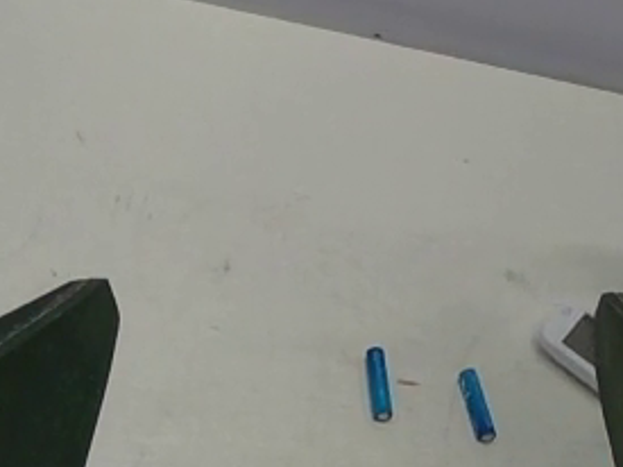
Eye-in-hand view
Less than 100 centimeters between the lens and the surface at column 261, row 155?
yes

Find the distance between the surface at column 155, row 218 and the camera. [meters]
The estimated depth of the surface at column 155, row 218 from the camera is 0.542 meters.

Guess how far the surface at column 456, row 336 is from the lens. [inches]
The range from the camera to the surface at column 456, row 336 is 21.1 inches.

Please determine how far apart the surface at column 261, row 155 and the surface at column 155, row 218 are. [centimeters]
Between the surface at column 261, row 155 and the surface at column 155, row 218, the distance is 10.1 centimeters.

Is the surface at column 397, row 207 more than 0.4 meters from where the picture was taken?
yes

